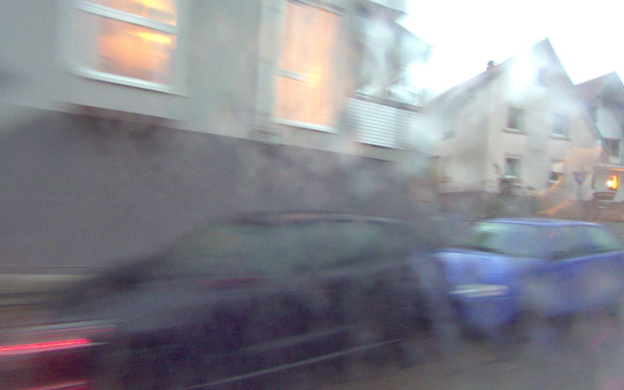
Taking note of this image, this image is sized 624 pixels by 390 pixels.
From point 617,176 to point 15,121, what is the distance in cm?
4243

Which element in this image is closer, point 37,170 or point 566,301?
point 566,301

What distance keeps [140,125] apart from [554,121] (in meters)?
25.7

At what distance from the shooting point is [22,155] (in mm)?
5822

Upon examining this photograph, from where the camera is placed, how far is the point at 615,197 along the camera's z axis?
34614mm

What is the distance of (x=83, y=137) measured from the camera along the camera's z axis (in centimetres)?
619

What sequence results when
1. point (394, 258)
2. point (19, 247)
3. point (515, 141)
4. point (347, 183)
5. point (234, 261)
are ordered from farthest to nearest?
point (515, 141), point (347, 183), point (19, 247), point (394, 258), point (234, 261)

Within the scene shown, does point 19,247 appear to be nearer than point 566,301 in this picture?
No

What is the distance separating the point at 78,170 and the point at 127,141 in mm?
863

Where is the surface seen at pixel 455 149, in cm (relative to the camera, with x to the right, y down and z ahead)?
(829, -250, 2287)

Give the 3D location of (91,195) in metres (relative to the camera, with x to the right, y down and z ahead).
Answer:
(-3.52, 0.02, 6.20)

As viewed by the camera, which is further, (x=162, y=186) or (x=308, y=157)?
(x=308, y=157)

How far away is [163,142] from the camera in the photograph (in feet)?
21.8

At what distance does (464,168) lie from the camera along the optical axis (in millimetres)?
21927

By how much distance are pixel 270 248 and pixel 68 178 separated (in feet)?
15.0

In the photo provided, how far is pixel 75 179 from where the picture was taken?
6.10m

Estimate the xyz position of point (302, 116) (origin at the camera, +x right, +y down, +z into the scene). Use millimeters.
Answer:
(-197, -1511, 7927)

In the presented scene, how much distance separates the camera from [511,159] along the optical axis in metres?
22.3

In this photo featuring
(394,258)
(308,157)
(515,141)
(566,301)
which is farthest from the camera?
(515,141)

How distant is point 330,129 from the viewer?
26.6 feet

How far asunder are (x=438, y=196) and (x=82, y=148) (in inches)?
331

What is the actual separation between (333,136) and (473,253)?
3.84 metres

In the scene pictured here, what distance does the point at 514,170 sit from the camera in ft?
72.5
